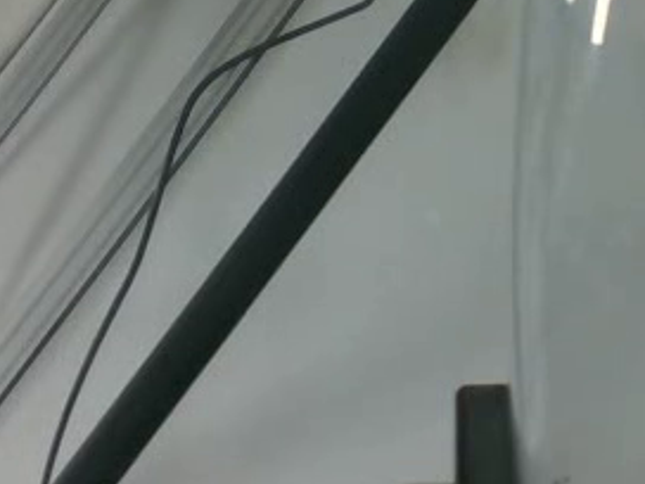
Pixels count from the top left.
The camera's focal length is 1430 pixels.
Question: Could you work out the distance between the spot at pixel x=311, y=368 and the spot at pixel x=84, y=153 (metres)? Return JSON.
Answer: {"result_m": 1.27}

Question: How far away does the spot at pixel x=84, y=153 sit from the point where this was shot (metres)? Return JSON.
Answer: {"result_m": 2.69}

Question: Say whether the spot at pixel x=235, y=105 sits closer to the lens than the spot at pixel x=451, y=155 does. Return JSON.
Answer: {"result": false}

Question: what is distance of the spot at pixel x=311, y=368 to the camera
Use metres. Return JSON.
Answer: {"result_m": 1.54}

